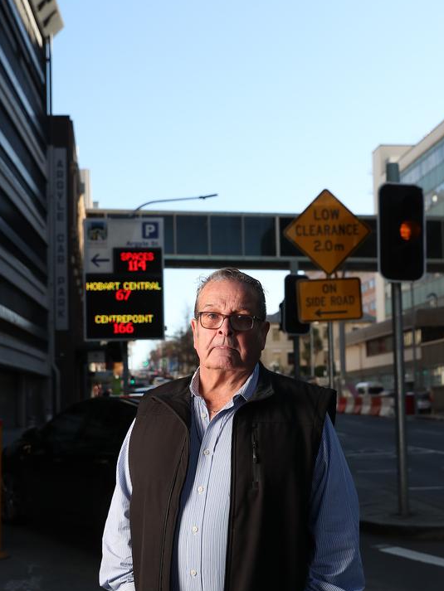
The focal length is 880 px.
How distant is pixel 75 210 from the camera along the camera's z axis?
61.9m

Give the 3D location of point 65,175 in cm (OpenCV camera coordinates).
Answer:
(-973, -750, 5501)

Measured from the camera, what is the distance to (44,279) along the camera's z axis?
53.2 meters

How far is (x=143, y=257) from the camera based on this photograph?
15.6 metres

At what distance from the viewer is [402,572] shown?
7.20m

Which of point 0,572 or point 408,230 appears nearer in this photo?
point 0,572

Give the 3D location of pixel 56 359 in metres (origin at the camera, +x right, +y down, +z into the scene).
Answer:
(-10.64, 4.10, 56.53)

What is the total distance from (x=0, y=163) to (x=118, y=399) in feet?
106

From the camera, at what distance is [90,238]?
1541 cm

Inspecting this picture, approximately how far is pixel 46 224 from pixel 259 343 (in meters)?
52.3

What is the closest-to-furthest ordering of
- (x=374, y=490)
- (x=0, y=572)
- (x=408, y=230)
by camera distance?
(x=0, y=572) < (x=408, y=230) < (x=374, y=490)

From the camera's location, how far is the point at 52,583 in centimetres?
689

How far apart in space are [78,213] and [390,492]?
189 feet

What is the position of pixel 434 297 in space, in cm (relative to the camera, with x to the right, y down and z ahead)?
(1704, 20, 7047)

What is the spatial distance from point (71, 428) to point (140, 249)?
22.9 ft

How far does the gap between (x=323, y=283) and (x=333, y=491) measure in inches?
318

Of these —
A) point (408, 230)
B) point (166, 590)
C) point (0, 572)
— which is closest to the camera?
point (166, 590)

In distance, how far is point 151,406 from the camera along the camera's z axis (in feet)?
9.09

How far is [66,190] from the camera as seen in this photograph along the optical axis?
55.2 m

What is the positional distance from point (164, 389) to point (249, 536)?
0.57 metres

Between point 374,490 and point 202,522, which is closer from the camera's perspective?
point 202,522

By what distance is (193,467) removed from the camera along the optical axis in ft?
8.55

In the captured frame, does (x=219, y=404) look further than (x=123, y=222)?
No
